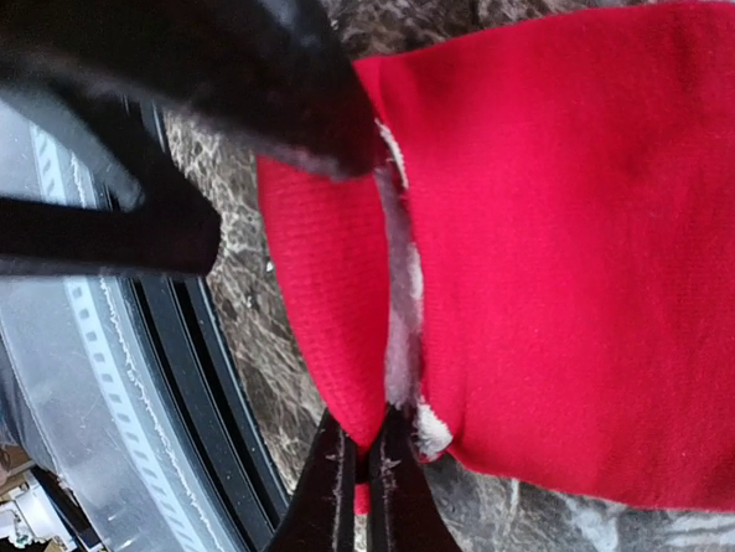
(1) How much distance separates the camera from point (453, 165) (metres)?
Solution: 0.063
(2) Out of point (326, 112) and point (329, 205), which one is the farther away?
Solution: point (329, 205)
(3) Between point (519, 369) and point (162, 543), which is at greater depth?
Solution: point (162, 543)
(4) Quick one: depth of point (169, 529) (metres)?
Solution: 0.201
